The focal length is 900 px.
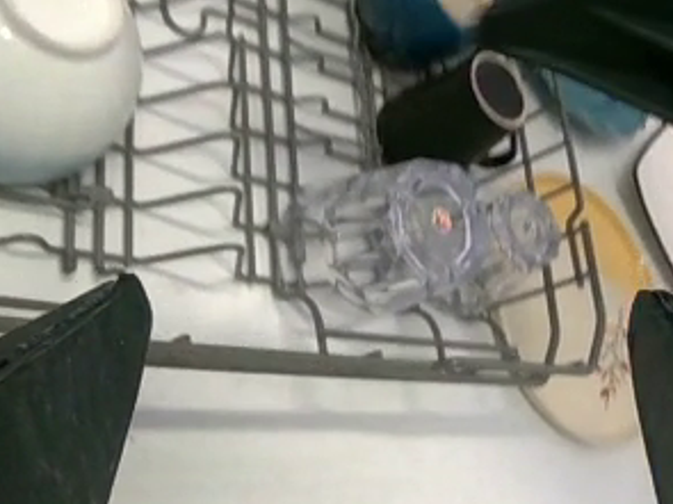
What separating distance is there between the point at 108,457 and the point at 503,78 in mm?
442

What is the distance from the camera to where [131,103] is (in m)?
0.417

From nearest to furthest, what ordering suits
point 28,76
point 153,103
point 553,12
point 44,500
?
point 44,500, point 553,12, point 28,76, point 153,103

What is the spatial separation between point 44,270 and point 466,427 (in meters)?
0.272

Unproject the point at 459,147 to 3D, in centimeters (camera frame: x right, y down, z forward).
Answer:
(7.6, -6.4, 53.9)

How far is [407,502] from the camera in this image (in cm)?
50.7

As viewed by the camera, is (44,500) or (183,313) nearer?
(44,500)

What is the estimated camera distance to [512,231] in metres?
0.515

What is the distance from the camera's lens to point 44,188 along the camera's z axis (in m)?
0.425

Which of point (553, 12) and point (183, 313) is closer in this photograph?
point (553, 12)

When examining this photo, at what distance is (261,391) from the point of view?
0.469 metres

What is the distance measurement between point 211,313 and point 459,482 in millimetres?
188

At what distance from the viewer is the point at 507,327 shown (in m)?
0.597

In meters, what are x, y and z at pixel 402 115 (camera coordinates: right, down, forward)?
(0.042, -0.086, 0.554)

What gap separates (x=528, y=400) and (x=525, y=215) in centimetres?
14.1

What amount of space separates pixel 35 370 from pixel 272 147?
1.351ft

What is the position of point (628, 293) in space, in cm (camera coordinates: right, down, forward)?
(23.5, 3.3, 70.4)

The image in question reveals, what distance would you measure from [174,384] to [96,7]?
17.8 cm

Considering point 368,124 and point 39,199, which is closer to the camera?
point 39,199

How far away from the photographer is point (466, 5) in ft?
1.851

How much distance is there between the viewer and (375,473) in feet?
1.637

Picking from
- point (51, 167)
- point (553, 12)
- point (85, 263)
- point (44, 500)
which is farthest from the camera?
point (85, 263)

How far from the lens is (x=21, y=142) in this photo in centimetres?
37.6
